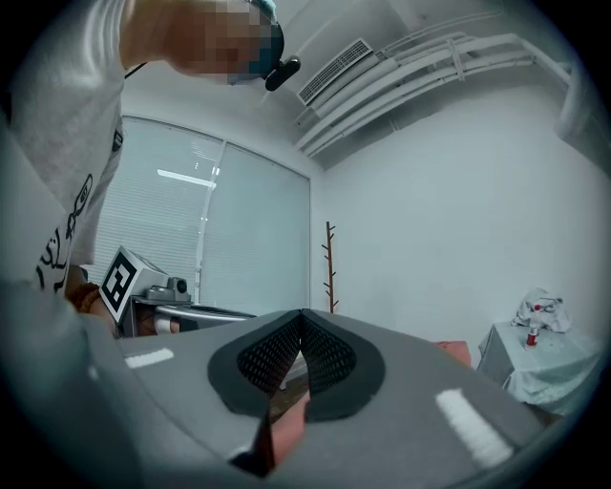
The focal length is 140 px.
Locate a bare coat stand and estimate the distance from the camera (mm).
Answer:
(330, 267), 1409 mm

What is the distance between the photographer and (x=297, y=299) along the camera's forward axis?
138.7 cm

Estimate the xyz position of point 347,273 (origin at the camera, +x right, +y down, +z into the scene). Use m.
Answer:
(0.464, 0.347, 1.490)

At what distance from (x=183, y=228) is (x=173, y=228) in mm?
75

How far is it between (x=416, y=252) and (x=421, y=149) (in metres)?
0.96

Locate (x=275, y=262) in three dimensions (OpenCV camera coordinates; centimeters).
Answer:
(-25.8, 18.9, 128.8)

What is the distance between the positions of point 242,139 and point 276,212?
32.65 inches

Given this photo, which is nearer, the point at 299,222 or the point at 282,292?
the point at 282,292

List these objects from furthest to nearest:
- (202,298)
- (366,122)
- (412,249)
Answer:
(366,122)
(412,249)
(202,298)

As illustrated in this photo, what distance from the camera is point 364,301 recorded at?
1.29m

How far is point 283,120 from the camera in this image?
1576 mm

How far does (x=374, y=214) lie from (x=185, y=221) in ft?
5.32

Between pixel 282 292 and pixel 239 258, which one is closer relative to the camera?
pixel 239 258

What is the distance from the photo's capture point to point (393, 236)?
116.4 cm

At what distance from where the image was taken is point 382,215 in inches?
49.91

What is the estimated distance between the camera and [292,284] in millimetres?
1377

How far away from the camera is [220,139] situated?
3.444ft

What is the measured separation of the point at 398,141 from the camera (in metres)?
1.15
